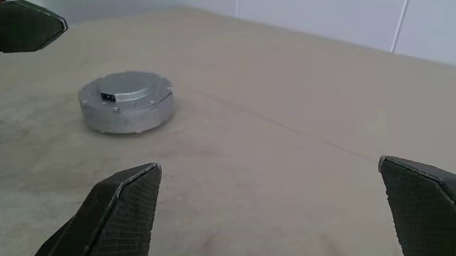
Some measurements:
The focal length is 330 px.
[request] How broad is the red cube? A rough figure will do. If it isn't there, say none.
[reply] none
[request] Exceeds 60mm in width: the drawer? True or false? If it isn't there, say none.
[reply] none
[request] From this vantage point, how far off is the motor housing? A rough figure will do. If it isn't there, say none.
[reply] 303mm
